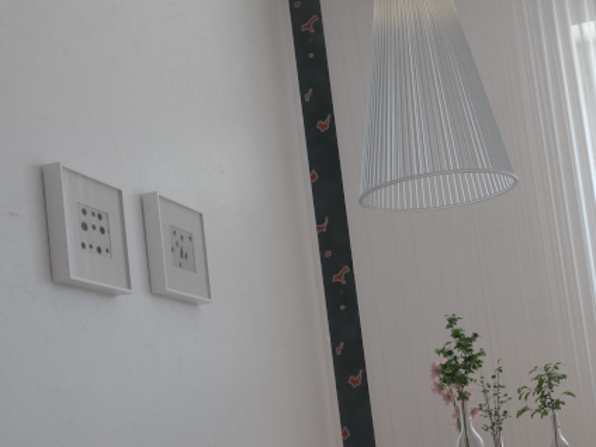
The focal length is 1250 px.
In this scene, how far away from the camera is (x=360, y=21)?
15.9 feet

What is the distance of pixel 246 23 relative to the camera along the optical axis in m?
4.58

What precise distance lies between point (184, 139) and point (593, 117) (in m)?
1.55

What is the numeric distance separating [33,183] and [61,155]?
17 centimetres

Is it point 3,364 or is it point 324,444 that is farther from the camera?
point 324,444

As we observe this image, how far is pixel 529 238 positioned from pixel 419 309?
482mm

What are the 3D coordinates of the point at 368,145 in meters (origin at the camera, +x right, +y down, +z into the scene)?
(0.13, -0.14, 2.24)

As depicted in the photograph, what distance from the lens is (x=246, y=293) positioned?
4.07 metres

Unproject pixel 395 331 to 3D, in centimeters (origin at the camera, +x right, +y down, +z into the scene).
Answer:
(36, 40, 459)

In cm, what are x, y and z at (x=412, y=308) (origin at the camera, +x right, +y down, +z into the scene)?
(42, 31, 459)

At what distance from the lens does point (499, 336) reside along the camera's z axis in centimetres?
445

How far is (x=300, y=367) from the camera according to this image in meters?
4.44

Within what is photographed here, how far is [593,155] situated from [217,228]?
4.70ft

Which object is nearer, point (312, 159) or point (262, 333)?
point (262, 333)

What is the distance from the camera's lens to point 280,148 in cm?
468

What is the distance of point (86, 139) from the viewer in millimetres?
3204

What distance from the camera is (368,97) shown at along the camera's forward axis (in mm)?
2288

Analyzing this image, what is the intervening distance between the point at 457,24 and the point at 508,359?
2.35 meters

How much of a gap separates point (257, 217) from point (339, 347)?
710mm

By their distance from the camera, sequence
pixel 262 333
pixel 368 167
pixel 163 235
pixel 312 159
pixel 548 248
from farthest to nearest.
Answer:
pixel 312 159 > pixel 548 248 > pixel 262 333 > pixel 163 235 > pixel 368 167

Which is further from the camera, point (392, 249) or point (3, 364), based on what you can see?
point (392, 249)

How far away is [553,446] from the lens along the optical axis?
8.14ft

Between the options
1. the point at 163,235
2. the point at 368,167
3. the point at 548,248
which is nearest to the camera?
the point at 368,167
